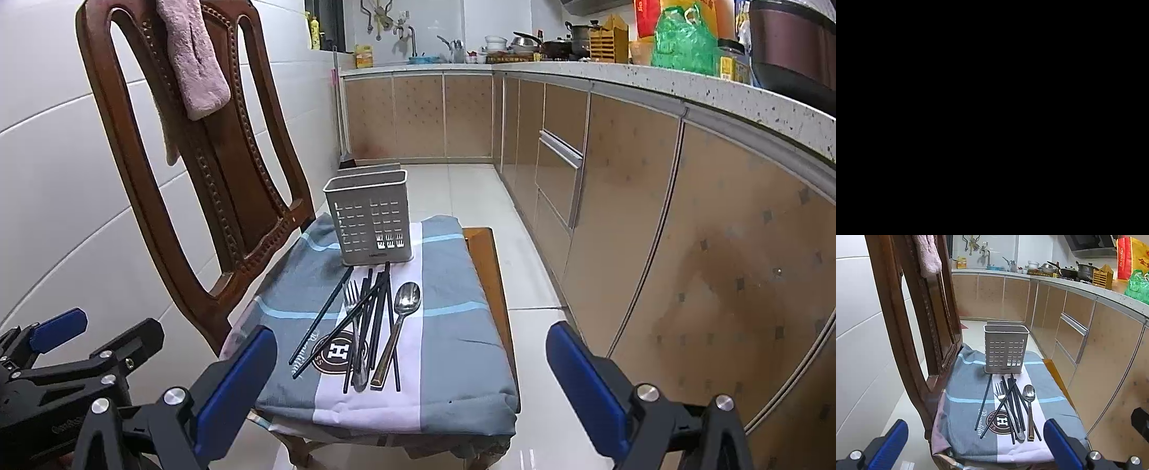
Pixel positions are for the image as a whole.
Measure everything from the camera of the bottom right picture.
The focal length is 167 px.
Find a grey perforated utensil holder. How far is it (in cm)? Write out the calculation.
Position in the image: (1006, 348)
Opposite edges: (1006, 323), (1006, 374)
Apparent span = 374 - 323 = 51 px
Physical span ≈ 17.8 cm
Depth = focal length * physical span / apparent span = 167 * 17.8 / 51 = 58.3 cm
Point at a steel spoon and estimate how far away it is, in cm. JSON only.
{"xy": [1029, 398], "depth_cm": 47.0}
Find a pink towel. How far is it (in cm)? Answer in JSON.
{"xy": [926, 240], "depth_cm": 26.8}
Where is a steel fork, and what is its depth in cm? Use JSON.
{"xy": [1000, 391], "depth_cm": 50.3}
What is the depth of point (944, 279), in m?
0.508
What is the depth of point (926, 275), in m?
0.305
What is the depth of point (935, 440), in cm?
33.0
